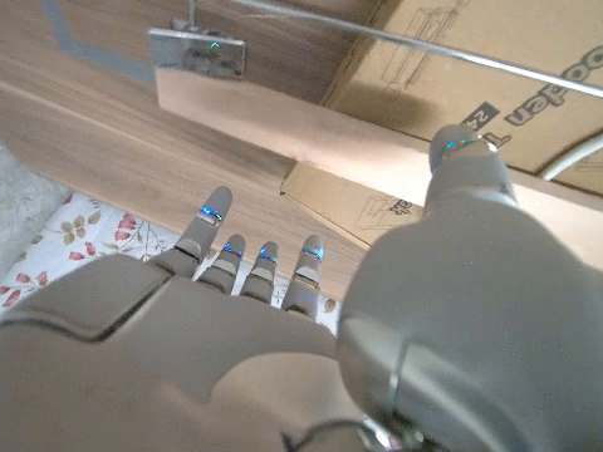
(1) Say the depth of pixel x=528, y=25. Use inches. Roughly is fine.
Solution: 5 in
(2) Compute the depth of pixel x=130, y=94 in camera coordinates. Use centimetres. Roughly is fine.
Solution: 27 cm
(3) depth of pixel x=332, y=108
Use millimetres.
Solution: 156 mm
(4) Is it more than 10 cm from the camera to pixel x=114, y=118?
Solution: yes
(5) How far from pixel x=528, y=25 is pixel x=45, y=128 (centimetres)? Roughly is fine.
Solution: 49 cm
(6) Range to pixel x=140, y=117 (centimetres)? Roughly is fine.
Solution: 29 cm
